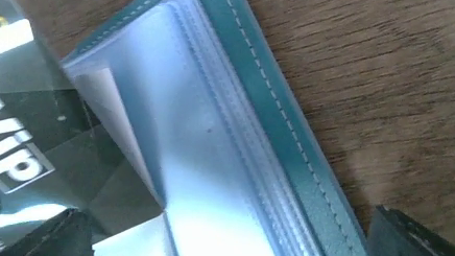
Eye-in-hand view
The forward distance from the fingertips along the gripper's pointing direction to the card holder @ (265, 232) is 1.2 centimetres.
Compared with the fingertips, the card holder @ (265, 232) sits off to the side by 1.0 centimetres to the right.
